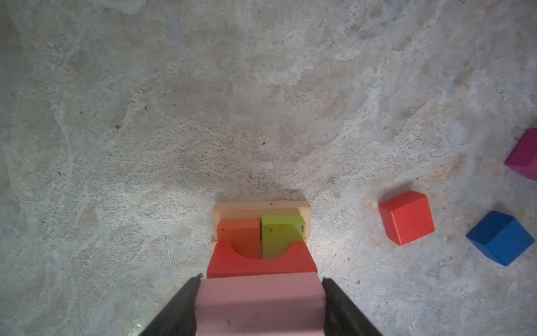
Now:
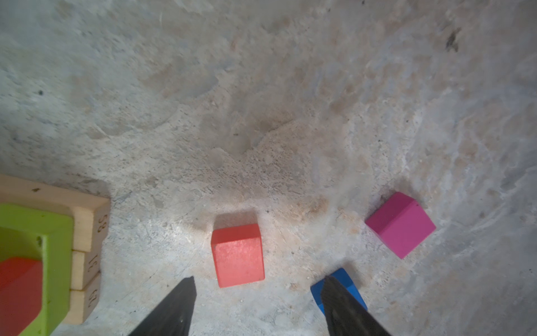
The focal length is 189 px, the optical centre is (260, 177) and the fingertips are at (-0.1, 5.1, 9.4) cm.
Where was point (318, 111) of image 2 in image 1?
[444, 89]
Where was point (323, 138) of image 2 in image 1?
[452, 107]
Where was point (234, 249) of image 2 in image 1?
[405, 211]
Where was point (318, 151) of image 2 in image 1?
[450, 118]
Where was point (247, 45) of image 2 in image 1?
[385, 65]
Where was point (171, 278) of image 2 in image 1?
[351, 252]
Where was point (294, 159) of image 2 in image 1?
[432, 131]
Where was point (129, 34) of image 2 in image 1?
[311, 88]
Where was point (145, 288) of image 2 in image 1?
[333, 264]
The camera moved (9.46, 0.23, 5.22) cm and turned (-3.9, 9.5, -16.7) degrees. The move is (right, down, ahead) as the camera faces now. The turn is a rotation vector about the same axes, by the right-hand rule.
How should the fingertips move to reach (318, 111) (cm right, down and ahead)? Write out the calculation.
Same point in image 1: (444, 89)
Lens distortion: small
Corrected for the turn = (444, 89) rotated by (3.9, -9.5, 16.7) degrees = (411, 133)
Parallax in x = 411 - 318 = 93 px
Pixels from centre = 411 - 260 = 151 px
Depth = (focal length × move right - pixels from centre × move ahead) / parallax = (189 × 9.46 - 151 × 5.22) / 93 = (1787.94 - 788.22) / 93 = 999.72 / 93 = 10.7 cm
Right of the camera ≈ 3.3 cm
Down from the camera ≈ -3.5 cm
From the fingertips = (right, down, depth) - fingertips = (3.3, -3.5, 10.7) - (-0.1, 5.1, 9.4) = (3.4, -8.6, 1.3) cm
Between the fingers? no
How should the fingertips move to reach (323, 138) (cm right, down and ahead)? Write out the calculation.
Same point in image 1: (452, 107)
Lens distortion: small
Corrected for the turn = (452, 107) rotated by (3.9, -9.5, 16.7) degrees = (411, 151)
Parallax in x = 411 - 323 = 88 px
Pixels from centre = 411 - 260 = 151 px
Depth = (focal length × move right - pixels from centre × move ahead) / parallax = (189 × 9.46 - 151 × 5.22) / 88 = (1787.94 - 788.22) / 88 = 999.72 / 88 = 11.4 cm
Right of the camera ≈ 3.8 cm
Down from the camera ≈ -2.2 cm
From the fingertips = (right, down, depth) - fingertips = (3.8, -2.2, 11.4) - (-0.1, 5.1, 9.4) = (3.9, -7.3, 2.0) cm
Between the fingers? no
